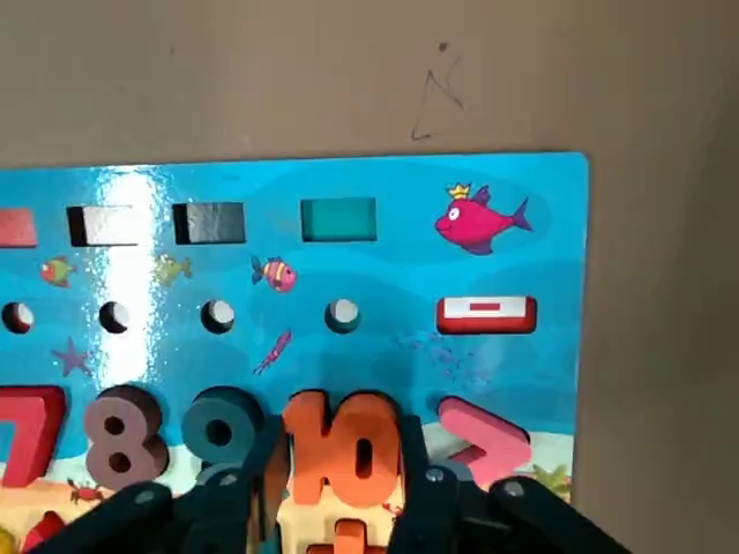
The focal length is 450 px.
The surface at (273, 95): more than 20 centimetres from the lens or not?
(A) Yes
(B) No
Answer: (B)
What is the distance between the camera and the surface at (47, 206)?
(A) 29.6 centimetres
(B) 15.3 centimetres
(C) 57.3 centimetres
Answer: (B)
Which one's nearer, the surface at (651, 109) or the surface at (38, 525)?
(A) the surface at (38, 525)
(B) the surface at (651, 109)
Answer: (B)
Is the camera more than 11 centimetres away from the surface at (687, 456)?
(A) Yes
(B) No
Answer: (A)
